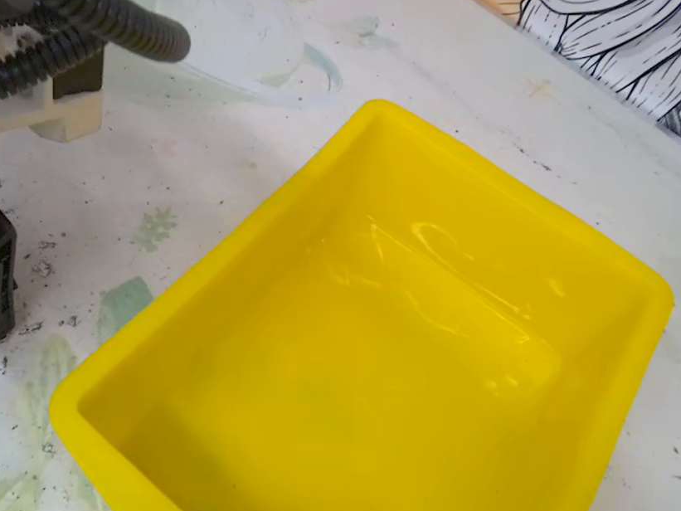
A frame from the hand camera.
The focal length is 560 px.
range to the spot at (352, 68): 0.46 metres
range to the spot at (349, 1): 0.51 metres
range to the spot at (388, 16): 0.51 metres
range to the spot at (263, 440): 0.27 metres
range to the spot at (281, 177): 0.37 metres
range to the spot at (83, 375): 0.19 metres
